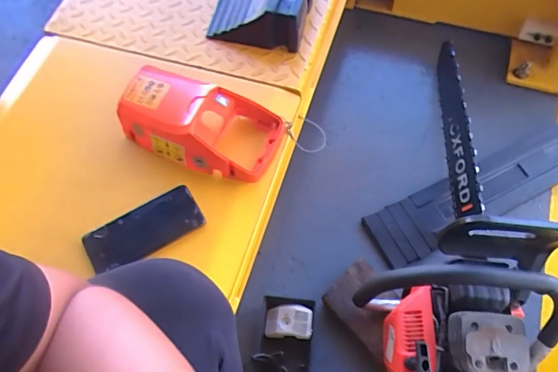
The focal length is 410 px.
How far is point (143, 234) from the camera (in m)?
0.60
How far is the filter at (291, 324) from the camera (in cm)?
73.4
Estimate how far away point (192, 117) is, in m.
0.61
